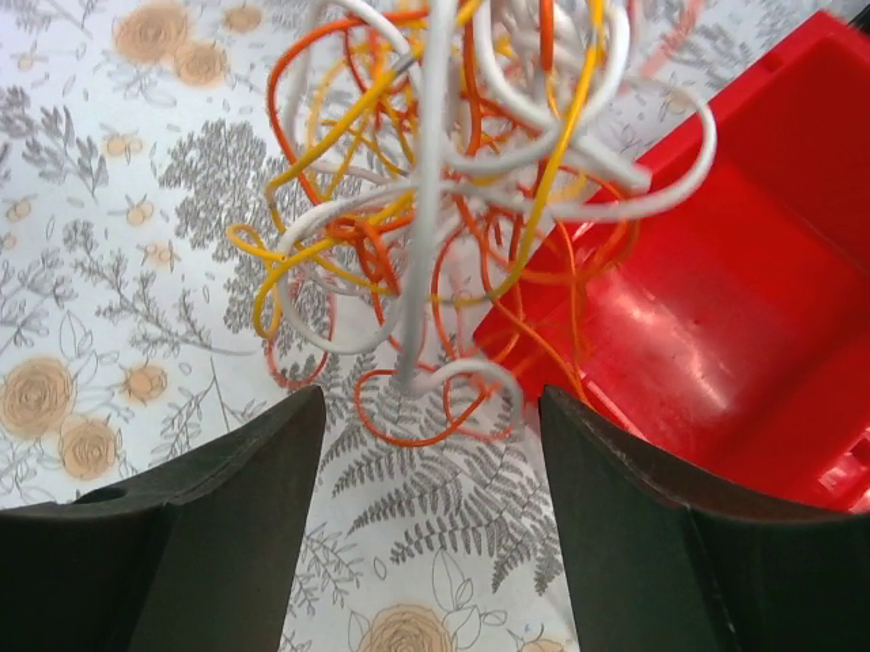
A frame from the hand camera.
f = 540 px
Query: In the photo, does the red tray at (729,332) appear to the left of the hand? Return JSON.
Result: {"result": false}
Query: how far do I still have to push forward to be even with the red tray
Answer in millimeters. Return JSON.
Result: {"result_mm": 78}
